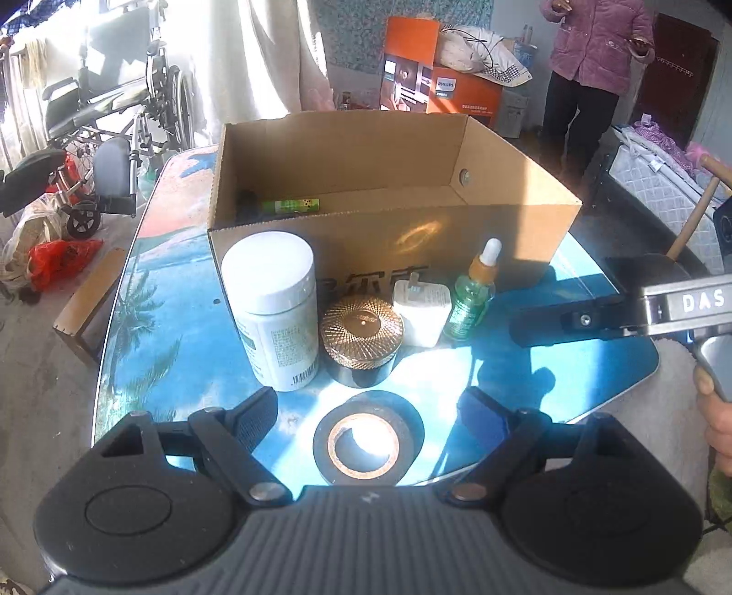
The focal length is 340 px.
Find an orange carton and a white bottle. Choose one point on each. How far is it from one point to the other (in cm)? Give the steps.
Orange carton: at (438, 95), depth ≈ 123.5 cm
White bottle: at (274, 311), depth ≈ 17.6 cm
Offset across the image ≈ 98.9 cm
Depth offset = 123.5 - 17.6 = 105.9 cm
Distance = √(offset across the image² + depth offset²) = √(98.9² + 105.9²) = 144.9 cm
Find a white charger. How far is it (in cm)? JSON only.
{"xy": [422, 304], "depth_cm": 25.1}
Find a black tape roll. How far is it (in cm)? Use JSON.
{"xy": [368, 439], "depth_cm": 22.2}
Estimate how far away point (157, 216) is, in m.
0.377
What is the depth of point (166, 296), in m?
0.294
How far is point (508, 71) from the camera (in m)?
1.185
